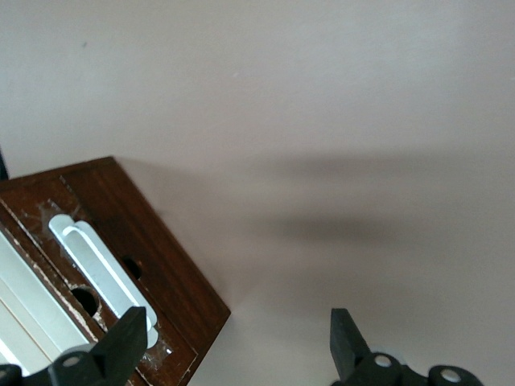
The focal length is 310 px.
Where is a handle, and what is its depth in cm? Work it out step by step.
Location: (77, 237)
Edge pixels: (60, 214), (155, 341)
Size in the image = sqrt((155 - 60)^2 + (341 - 214)^2) = 159 px
Real size ≈ 20.5 cm
Depth = focal length * real size / size in the image = 310 * 20.5 / 159 = 40.0 cm
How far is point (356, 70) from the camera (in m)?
0.39
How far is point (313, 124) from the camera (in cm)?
42.6
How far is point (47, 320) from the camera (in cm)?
34.6
